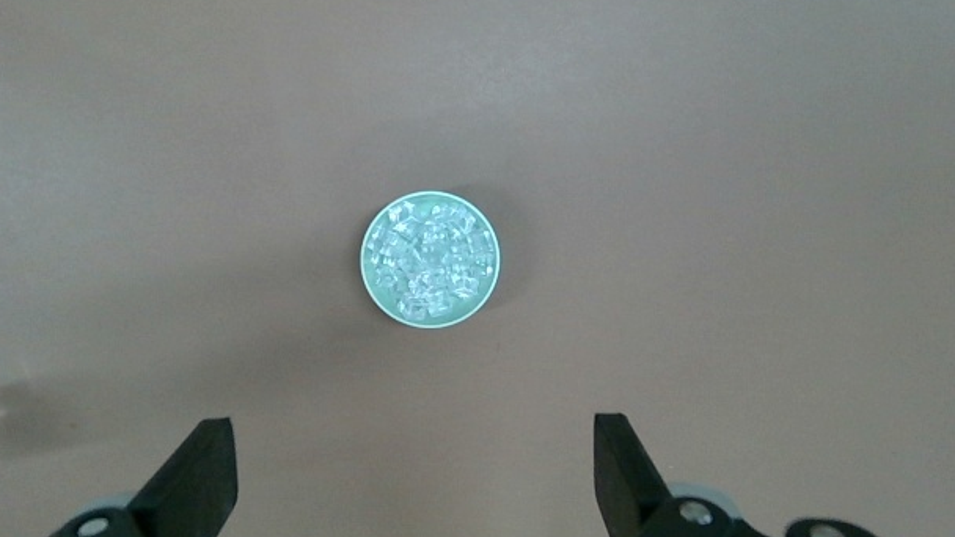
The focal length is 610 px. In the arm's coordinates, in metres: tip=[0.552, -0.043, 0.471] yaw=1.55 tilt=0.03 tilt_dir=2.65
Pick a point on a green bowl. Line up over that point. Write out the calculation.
Green bowl: pixel (429, 245)
Spot straight below the gripper: (434, 225)
Gap right in the image: about -0.006 m
Gap up in the image: about -0.019 m
Image right, in the arm's axes = (cos(yaw), sin(yaw)) = (cos(1.55), sin(1.55)) = (0.021, 1.000)
Image up, in the arm's axes = (-sin(yaw), cos(yaw)) = (-1.000, 0.021)
Move = gap right * image right + gap up * image up = -0.006 * (0.021, 1.000) + (-0.019) * (-1.000, 0.021) = (0.019, -0.006) m
New position = tip + move = (0.552, -0.043) + (0.019, -0.006) = (0.571, -0.049) m
Length of the move = sqrt(0.019^2 + (-0.006)^2) = 0.01992 m
Lined up to begin with (within 0.02 m)? 0.01992 < 0.02, so yes
